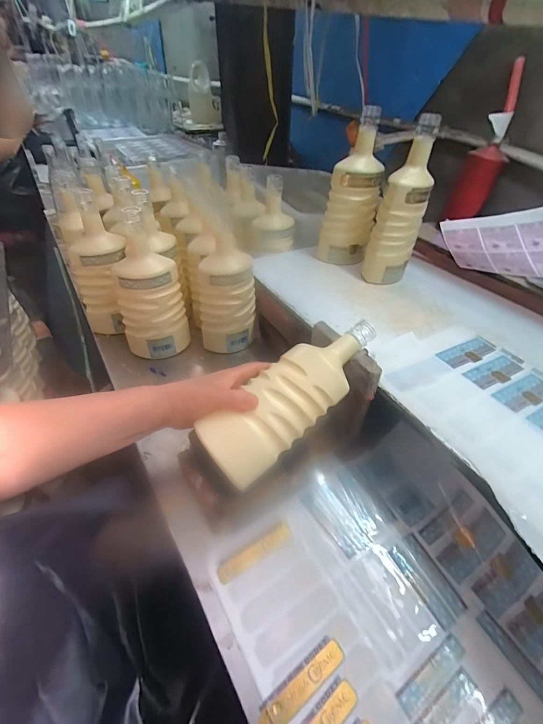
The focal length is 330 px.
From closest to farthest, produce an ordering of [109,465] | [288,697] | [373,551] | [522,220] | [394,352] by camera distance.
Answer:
[288,697] → [373,551] → [394,352] → [109,465] → [522,220]

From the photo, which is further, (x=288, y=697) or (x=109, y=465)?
(x=109, y=465)

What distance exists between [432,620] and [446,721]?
0.237 ft

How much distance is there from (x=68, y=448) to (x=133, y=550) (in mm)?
204

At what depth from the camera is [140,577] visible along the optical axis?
1.420ft

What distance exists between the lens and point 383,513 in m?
0.419

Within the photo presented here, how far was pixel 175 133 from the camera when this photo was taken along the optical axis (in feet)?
4.323

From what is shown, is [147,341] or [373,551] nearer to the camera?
[373,551]

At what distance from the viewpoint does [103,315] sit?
2.065ft

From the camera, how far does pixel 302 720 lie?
287mm

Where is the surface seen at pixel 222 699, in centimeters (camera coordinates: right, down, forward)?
(-5.2, 35.8, 35.0)

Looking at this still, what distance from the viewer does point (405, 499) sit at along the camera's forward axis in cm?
42.8

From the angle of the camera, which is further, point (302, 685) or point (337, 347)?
point (337, 347)

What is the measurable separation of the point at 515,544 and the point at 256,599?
27.5 centimetres

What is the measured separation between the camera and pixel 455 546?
1.288ft

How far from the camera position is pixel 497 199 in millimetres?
740

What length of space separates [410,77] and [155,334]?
0.832m

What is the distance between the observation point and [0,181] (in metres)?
1.253

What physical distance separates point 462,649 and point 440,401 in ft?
0.813

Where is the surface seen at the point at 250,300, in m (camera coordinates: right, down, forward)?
(-0.037, -0.110, 0.592)

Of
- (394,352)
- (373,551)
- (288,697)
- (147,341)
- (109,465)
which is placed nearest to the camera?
(288,697)

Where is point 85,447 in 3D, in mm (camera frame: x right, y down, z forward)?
(-200, 92, 355)

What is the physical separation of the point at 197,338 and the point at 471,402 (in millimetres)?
508
